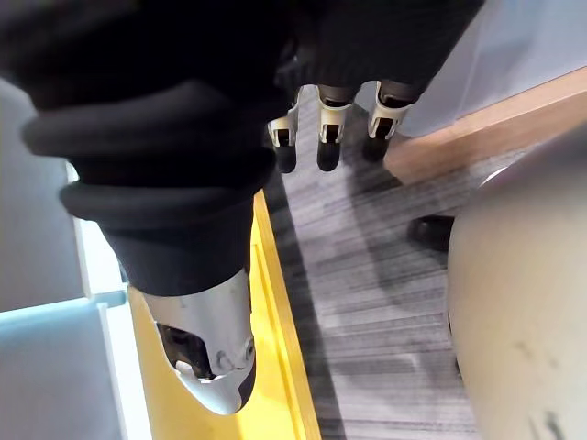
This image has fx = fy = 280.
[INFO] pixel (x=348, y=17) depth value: 5.9 cm
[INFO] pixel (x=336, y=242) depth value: 67.2 cm
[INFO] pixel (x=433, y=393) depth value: 56.5 cm
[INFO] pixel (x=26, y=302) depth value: 82.5 cm
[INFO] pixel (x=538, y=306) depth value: 8.9 cm
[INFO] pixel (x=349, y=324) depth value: 65.4 cm
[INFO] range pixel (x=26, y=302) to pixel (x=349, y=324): 94.0 cm
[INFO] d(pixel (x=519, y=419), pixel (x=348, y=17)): 12.7 cm
